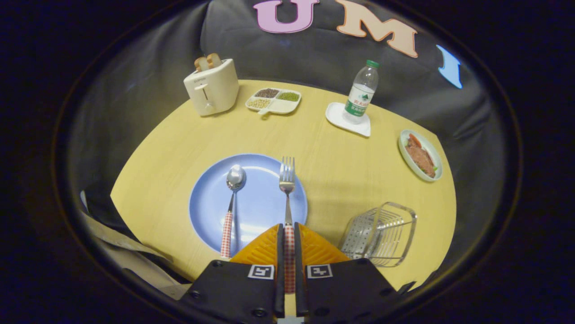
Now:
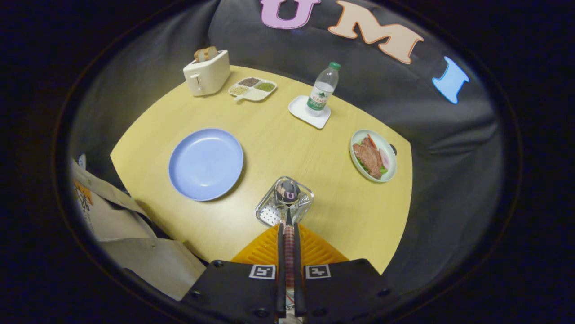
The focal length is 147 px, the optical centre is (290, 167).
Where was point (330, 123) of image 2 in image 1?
[373, 129]
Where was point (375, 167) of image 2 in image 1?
[429, 166]
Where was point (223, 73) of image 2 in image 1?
[233, 84]
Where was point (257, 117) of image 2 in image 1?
[295, 132]
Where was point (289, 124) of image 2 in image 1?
[335, 136]
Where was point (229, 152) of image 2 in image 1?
[278, 181]
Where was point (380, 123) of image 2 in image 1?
[408, 121]
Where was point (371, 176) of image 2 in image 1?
[429, 177]
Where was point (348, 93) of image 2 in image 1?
hidden
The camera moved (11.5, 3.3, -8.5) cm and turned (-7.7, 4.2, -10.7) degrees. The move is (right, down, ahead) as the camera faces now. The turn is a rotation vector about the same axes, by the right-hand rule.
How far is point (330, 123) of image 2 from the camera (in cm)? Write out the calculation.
In image 1: (373, 129)
Lens distortion: too large to triangulate
Depth by eye ≈ 47.8 cm
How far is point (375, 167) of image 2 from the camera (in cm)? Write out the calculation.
In image 1: (429, 166)
Lens distortion: too large to triangulate
Depth by eye ≈ 39.1 cm
